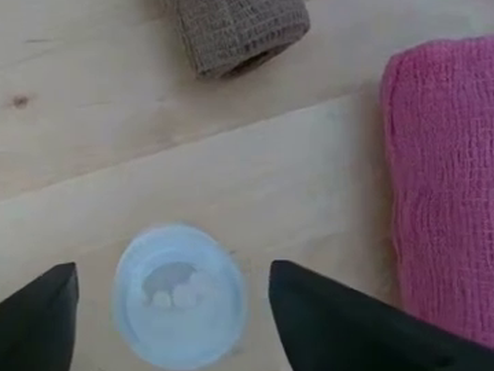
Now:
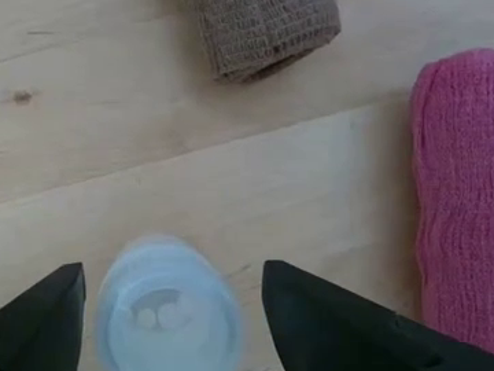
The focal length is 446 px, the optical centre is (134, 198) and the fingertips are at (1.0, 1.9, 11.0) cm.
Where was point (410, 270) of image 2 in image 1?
[388, 249]
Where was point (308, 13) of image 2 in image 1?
[274, 13]
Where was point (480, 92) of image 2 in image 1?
[440, 80]
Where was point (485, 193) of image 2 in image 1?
[447, 173]
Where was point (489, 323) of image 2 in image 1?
[455, 294]
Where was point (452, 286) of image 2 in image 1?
[422, 262]
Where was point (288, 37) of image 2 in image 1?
[258, 36]
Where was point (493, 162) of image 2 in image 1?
[454, 144]
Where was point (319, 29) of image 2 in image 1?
[286, 27]
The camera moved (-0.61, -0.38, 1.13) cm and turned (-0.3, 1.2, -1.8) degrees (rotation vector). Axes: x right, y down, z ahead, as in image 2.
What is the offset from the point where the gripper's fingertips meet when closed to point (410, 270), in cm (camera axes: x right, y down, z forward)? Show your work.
Same point in image 1: (388, 249)
Lens distortion: small
With the camera's turn undone = (388, 249) rotated by (0.3, -1.2, 1.8) degrees = (374, 254)
Shift in x = 374 − 410 = -36 px
Pixels from centre = 374 − 134 = 240 px
Depth = (focal length × move right − pixels from centre × move ahead) ÷ shift = (446 × (-0.61) − 240 × 1.13) ÷ (-36) = (-272.06 − 271.2) ÷ (-36) = -543.26 ÷ (-36) = 15.1 cm
Right of the camera ≈ 9.5 cm
Down from the camera ≈ 2.4 cm
From the fingertips = (right, down, depth) − fingertips = (9.5, 2.4, 15.1) − (1.0, 1.9, 11.0) = (8.5, 0.5, 4.1) cm
Between the fingers? no
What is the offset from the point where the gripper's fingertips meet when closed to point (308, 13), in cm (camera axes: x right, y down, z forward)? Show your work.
Same point in image 1: (274, 13)
Lens distortion: small
With the camera's turn undone = (274, 13) rotated by (0.3, -1.2, 1.8) degrees = (270, 16)
Shift in x = 270 − 308 = -38 px
Pixels from centre = 270 − 134 = 136 px
Depth = (focal length × move right − pixels from centre × move ahead) ÷ shift = (446 × (-0.61) − 136 × 1.13) ÷ (-38) = (-272.06 − 153.68) ÷ (-38) = -425.74 ÷ (-38) = 11.2 cm
Right of the camera = (x − centre x) × depth ÷ focal length = (308 − 134) × 11.2 ÷ 446 = 4.4 cm
Down from the camera = (y − centre y) × depth ÷ focal length = (13 − 198) × 11.2 ÷ 446 = -4.6 cm
From the fingertips = (right, down, depth) − fingertips = (4.4, -4.6, 11.2) − (1.0, 1.9, 11.0) = (3.4, -6.5, 0.2) cm
Between the fingers? no
